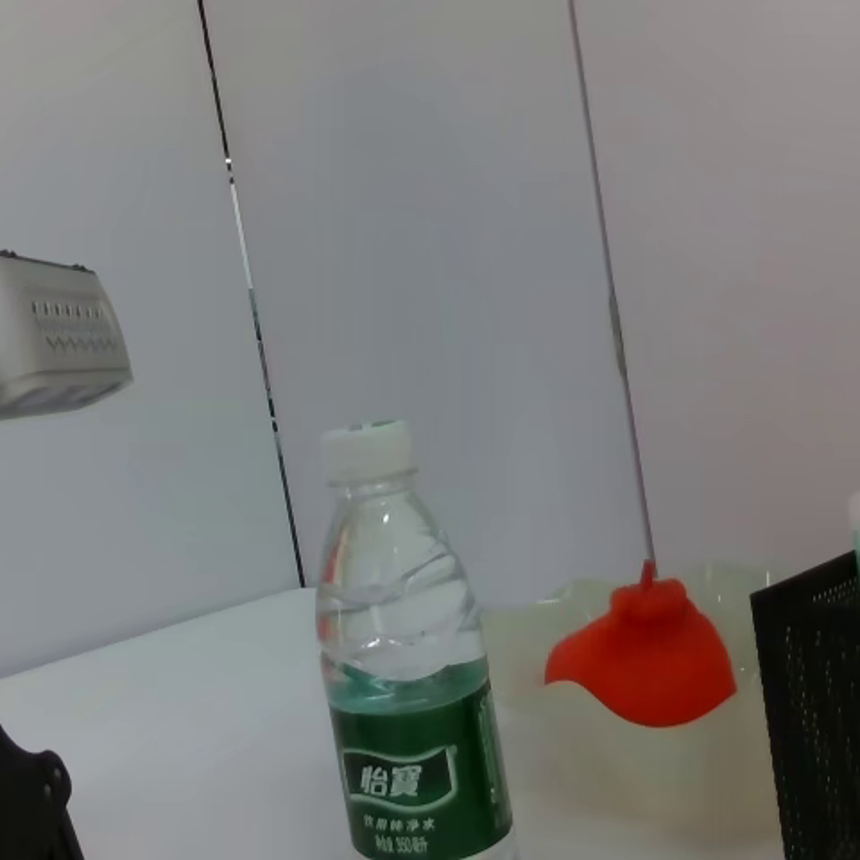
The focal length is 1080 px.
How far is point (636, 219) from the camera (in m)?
0.631
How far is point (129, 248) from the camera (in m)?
0.919
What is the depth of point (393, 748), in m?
0.375
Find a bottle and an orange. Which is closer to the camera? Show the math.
Bottle: at (409, 715), depth ≈ 37.4 cm
Orange: at (651, 656), depth ≈ 50.1 cm
Depths: 37.4 < 50.1
Answer: bottle
